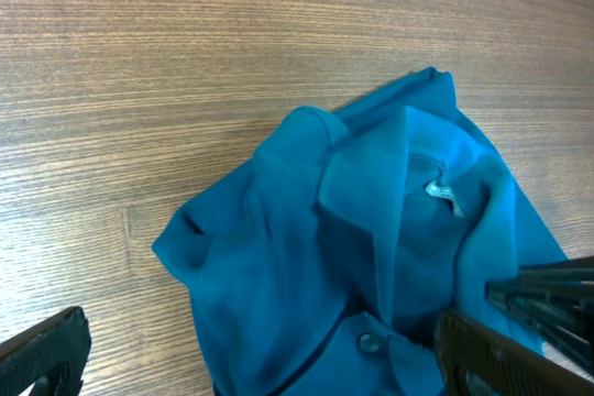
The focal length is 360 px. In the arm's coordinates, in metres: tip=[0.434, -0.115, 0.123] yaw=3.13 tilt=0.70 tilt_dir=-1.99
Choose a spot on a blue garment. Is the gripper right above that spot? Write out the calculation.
Blue garment: pixel (333, 287)
Going straight down, the gripper lands at: (200, 291)
Gap right in the picture ≈ 0.080 m
Gap up in the picture ≈ 0.001 m
Picture right, in the arm's axes = (cos(yaw), sin(yaw)) = (cos(3.13), sin(3.13)) = (-1.000, 0.012)
Picture up, in the arm's axes = (-sin(yaw), cos(yaw)) = (-0.012, -1.000)
Move = gap right × picture right + gap up × picture up = 0.080 × (-1.000, 0.012) + 0.001 × (-0.012, -1.000) = (-0.080, 0.000) m
New position = tip + move = (0.434, -0.115) + (-0.080, 0.000) = (0.354, -0.115) m
Length of the move = √((-0.080)² + 0.000²) = 0.080 m
Lined up (within 0.02 m)? 0.080 ≥ 0.02, so no
